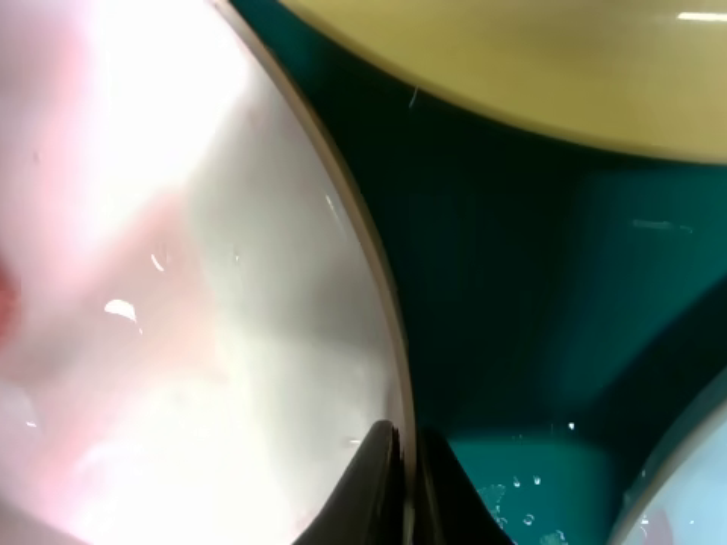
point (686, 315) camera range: 0.08 m
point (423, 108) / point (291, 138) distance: 0.02 m
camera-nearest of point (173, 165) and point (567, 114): point (567, 114)
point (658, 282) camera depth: 0.08 m
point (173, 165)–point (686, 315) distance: 0.09 m
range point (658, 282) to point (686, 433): 0.03 m
